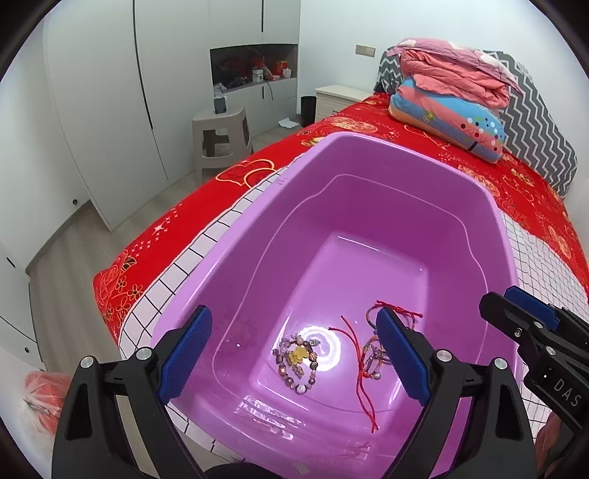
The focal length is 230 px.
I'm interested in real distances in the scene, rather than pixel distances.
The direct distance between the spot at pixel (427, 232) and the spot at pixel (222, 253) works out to 32 cm.
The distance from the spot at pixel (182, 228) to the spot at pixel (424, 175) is 44 cm.
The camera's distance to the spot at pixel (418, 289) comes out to 34 cm.
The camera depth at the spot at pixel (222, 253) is 15 cm.
